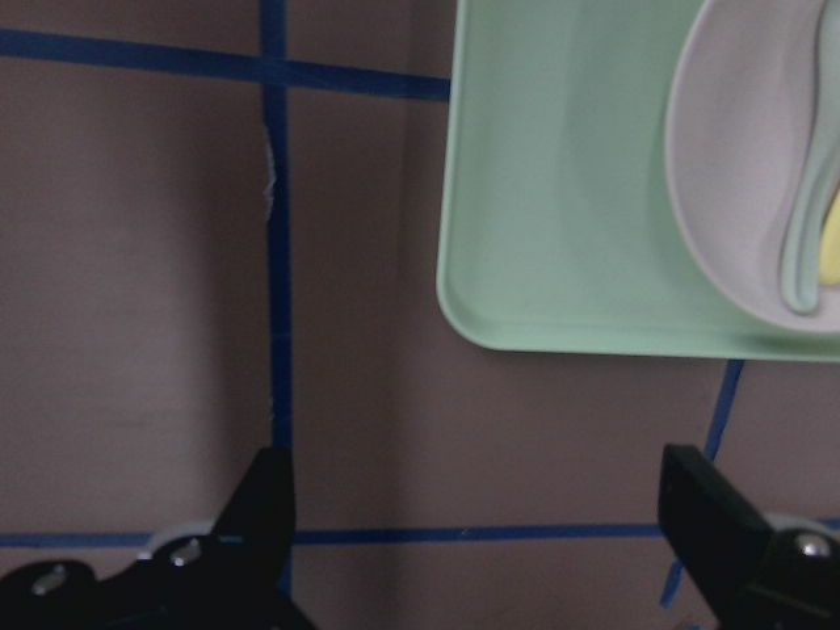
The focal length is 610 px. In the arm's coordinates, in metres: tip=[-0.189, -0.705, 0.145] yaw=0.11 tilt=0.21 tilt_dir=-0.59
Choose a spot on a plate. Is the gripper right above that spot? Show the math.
Plate: at (735, 172)
Going straight down, the gripper lands at: (413, 297)
Offset right in the image ≈ 0.155 m
Offset up in the image ≈ 0.053 m
Image right, in the arm's axes = (cos(yaw), sin(yaw)) = (cos(0.11), sin(0.11)) = (0.994, 0.110)
Image up, in the arm's axes = (-sin(yaw), cos(yaw)) = (-0.110, 0.994)
Move = offset right × image right + offset up × image up = 0.155 × (0.994, 0.110) + 0.053 × (-0.110, 0.994) = (0.148, 0.070) m
New position = tip + move = (-0.189, -0.705) + (0.148, 0.070) = (-0.041, -0.635) m
Length of the move = √(0.148² + 0.070²) = 0.164 m
Lined up (within 0.02 m)? 0.164 ≥ 0.02, so no
